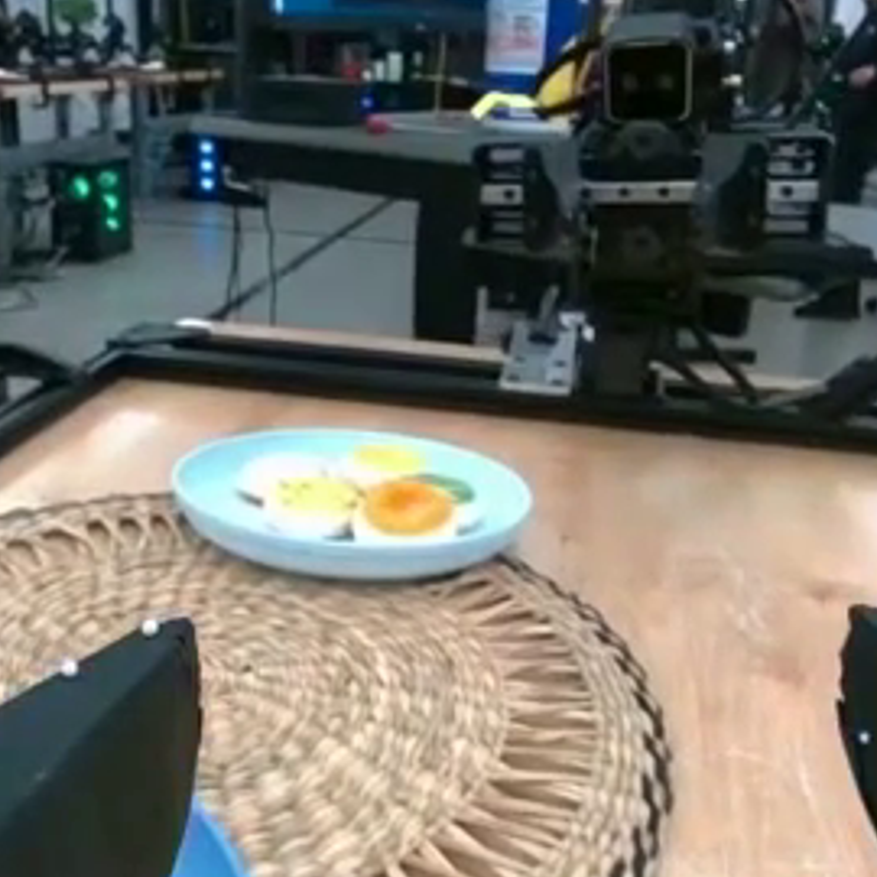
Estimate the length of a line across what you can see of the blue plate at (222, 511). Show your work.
Actual size ≈ 17.5 cm
Edges: (176, 491), (525, 518)
Apparent size = √((525 - 176)² + (518 - 491)²) = 350 px
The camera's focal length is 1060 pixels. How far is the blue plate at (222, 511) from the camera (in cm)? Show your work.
Depth = focal length · actual size / apparent size = 1060 · 17.5 / 350 = 53.0 cm
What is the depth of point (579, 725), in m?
0.395
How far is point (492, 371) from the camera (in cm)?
78.2
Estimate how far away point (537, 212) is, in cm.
55.9
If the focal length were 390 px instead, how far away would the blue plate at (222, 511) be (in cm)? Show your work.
Depth = focal length · actual size / apparent size = 390 · 17.5 / 350 = 19.5 cm
